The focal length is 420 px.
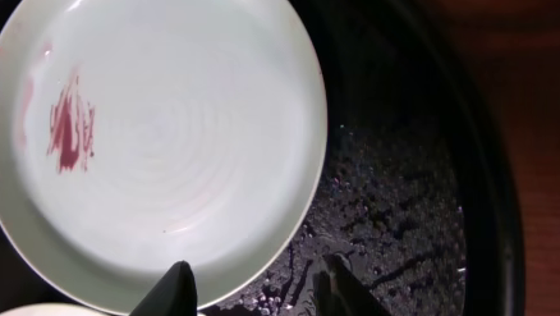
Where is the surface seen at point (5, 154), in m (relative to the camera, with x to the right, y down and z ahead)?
(-0.151, -0.002, 0.215)

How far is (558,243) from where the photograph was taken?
18.8 cm

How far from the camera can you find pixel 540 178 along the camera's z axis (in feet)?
0.619

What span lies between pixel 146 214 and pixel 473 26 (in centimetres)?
18.1

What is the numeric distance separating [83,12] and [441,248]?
8.38 inches

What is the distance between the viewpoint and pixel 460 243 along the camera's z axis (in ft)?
0.622

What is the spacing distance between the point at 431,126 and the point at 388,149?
2.1 centimetres

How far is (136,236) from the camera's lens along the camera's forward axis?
21.3cm

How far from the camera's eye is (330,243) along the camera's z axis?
198 mm

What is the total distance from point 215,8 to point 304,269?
13.4 centimetres

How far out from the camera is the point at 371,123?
19.6 centimetres

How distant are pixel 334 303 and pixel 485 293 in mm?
132

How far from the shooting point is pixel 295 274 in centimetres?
20.0

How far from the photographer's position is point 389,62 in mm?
195

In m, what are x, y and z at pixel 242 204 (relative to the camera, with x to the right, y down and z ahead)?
(-0.019, 0.022, 0.203)

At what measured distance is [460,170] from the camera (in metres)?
0.188

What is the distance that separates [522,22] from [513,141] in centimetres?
5.3

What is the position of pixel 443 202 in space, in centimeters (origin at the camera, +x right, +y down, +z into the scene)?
(7.2, 2.0, 19.1)
